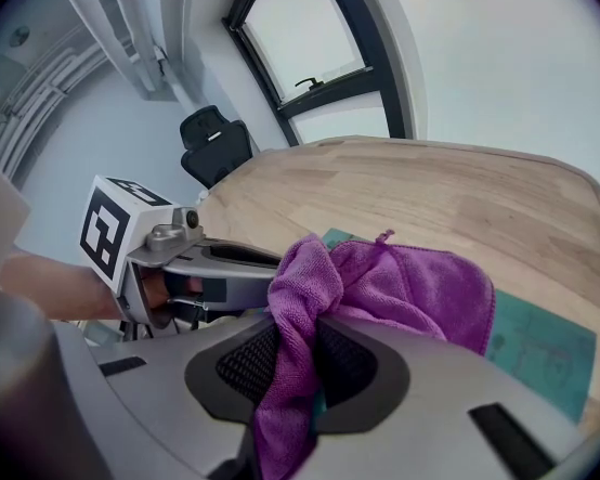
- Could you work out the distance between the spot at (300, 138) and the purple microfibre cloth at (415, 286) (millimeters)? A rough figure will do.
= 1338
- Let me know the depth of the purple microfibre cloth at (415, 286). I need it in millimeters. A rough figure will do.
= 96
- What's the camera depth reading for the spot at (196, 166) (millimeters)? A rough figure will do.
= 846
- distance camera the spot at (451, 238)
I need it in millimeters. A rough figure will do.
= 131
